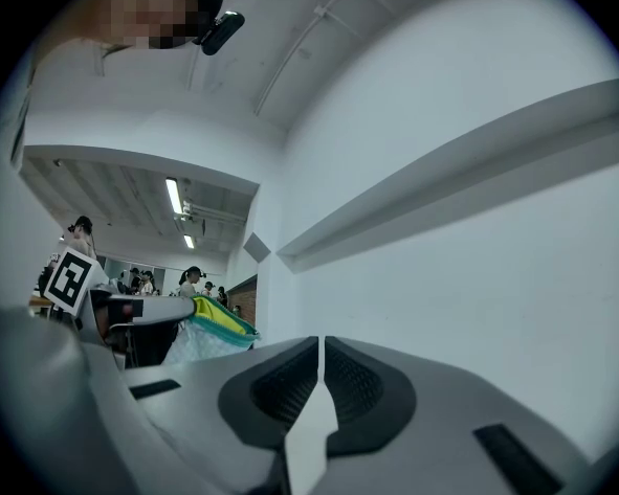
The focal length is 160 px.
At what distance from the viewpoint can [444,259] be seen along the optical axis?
385mm

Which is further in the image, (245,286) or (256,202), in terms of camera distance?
(245,286)

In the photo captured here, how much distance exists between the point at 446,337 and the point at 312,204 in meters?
0.802

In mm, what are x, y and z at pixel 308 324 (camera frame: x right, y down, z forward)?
(-11, 482, 919)

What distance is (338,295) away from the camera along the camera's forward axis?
2.458ft

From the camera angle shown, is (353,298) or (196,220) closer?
(353,298)

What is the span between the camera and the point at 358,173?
0.570 meters

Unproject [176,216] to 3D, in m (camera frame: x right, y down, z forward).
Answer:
(-3.071, -0.759, 3.087)

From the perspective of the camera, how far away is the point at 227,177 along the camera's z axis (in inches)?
51.81

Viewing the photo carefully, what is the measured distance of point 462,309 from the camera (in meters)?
0.308

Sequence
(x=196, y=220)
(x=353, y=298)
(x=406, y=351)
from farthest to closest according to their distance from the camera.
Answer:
(x=196, y=220), (x=353, y=298), (x=406, y=351)

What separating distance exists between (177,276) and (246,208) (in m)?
4.325

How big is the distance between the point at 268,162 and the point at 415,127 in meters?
1.470

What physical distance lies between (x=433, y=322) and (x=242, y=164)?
68.93 inches

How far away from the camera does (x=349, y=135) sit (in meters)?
0.677

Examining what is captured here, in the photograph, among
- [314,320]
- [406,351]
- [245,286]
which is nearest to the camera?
[406,351]

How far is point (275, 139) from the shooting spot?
1685 millimetres

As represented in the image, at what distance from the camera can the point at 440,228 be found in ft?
1.352

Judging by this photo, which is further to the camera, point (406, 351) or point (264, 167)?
point (264, 167)

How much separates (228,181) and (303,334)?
1.443m

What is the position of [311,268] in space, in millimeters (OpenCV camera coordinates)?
(13, 134, 1005)

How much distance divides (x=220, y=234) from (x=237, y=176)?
13.318ft

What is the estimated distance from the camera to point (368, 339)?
0.552m
